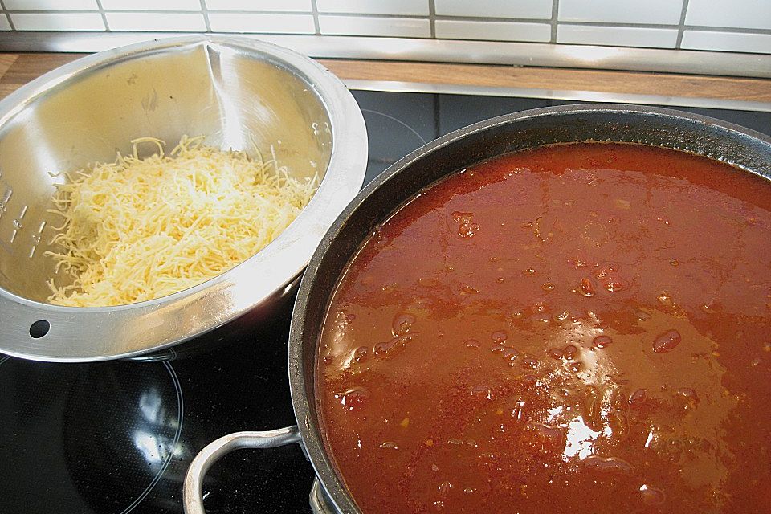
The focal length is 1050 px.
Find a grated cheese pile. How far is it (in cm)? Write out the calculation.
Position in the image: (167, 221)
Opposite edges: (46, 252), (316, 180)
Span in pixels = sqrt((316 - 46)^2 + (252 - 180)^2) = 279 px
True span: about 17.0 cm
Distance = focal length * true span / span in pixels = 1050 * 17.0 / 279 = 64.0 cm
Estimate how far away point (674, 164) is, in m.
0.530
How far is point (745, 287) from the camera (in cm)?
48.2
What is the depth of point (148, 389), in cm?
58.2
